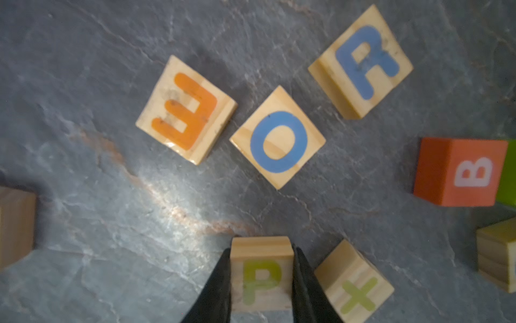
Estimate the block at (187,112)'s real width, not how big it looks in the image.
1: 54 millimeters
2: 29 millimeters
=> 2
